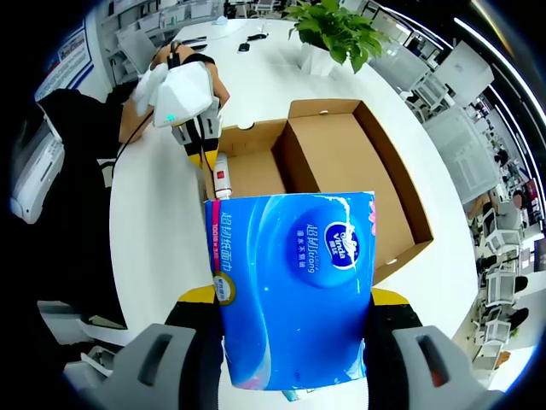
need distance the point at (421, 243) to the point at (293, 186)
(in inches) 10.4 in
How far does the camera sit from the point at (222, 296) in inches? 3.2 in
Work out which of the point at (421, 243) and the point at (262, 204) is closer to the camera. the point at (262, 204)
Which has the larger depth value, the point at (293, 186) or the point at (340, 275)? the point at (293, 186)
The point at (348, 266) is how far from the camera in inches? 3.2 in
